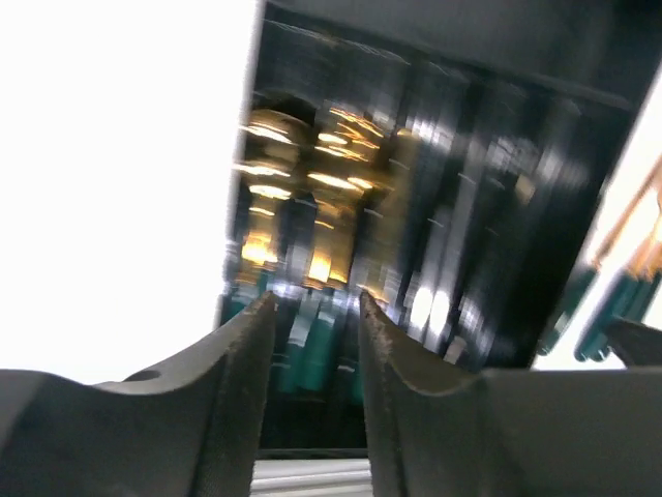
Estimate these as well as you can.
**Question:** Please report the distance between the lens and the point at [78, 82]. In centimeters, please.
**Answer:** 20.7 cm

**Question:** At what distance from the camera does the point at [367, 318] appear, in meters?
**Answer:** 0.118 m

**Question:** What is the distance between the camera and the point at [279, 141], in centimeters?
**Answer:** 22.7 cm

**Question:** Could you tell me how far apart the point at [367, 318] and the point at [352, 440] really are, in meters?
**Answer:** 0.198 m

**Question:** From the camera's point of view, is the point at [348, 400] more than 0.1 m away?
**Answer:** Yes

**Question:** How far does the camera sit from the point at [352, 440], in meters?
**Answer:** 0.282 m

